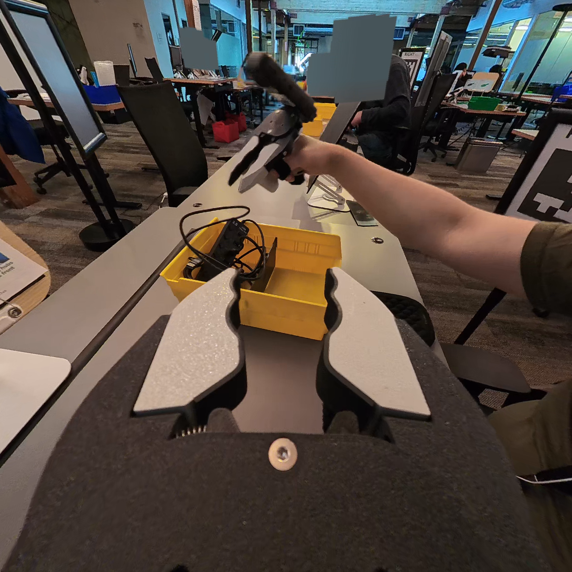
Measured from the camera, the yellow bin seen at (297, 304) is 0.364 m away.
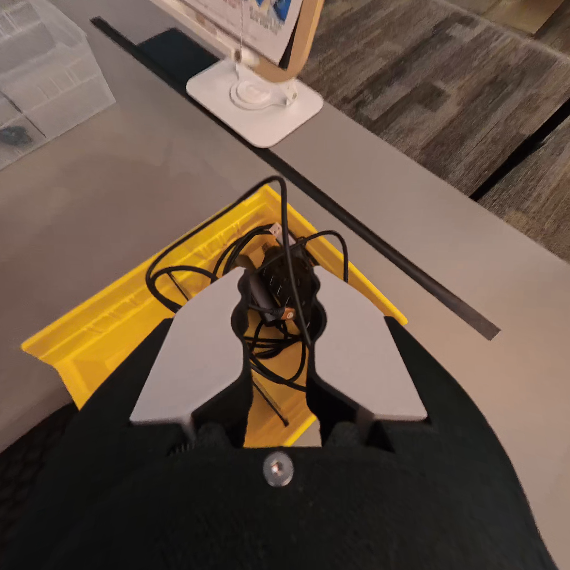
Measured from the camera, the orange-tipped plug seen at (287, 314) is 0.265 m away.
